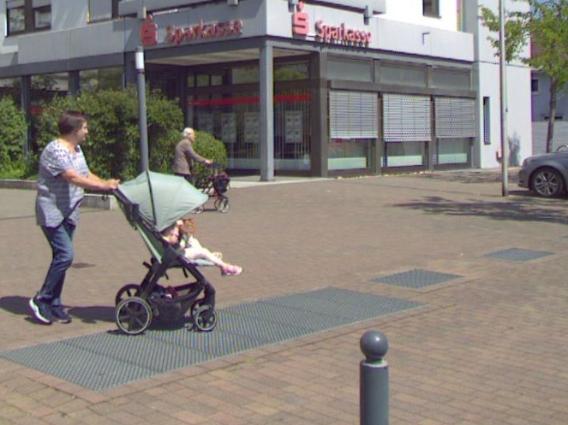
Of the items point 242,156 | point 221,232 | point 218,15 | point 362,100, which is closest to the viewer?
point 221,232

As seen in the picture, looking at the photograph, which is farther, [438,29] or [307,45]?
[438,29]

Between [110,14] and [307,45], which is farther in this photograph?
[110,14]

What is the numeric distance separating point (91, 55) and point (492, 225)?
582 inches

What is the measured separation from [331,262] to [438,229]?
3686 millimetres

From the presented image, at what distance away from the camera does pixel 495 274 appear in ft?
29.4

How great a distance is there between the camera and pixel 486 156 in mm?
29601

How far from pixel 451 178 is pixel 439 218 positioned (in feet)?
29.6

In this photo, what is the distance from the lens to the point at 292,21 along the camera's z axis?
69.6 feet

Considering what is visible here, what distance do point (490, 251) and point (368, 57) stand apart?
1428cm

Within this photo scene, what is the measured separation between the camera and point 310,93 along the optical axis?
74.8 ft

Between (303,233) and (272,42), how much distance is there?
9902mm

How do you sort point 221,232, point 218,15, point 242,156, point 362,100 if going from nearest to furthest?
point 221,232
point 218,15
point 362,100
point 242,156

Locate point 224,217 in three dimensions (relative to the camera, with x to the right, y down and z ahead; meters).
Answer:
(-0.99, 0.07, 13.85)

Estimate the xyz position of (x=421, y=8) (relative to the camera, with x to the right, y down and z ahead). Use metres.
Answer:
(4.26, -6.26, 27.45)

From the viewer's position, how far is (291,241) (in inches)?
432

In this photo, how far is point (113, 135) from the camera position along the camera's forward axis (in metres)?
16.7

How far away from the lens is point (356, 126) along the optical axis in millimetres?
23659

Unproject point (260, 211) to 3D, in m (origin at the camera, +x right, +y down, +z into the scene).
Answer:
(-0.43, -0.03, 14.98)

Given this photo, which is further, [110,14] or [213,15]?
[110,14]

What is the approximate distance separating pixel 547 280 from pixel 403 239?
296 centimetres

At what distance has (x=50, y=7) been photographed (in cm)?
2844

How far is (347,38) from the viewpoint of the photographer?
23144 millimetres
